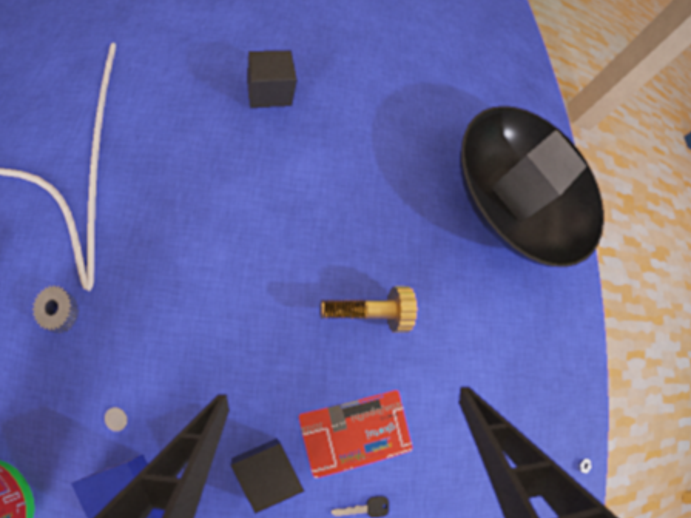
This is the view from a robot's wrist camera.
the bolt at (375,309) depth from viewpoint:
13 in
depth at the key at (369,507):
12 in
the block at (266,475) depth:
10 in
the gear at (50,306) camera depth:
11 in
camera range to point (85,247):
12 in
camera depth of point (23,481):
9 in
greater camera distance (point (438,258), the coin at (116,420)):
point (438,258)
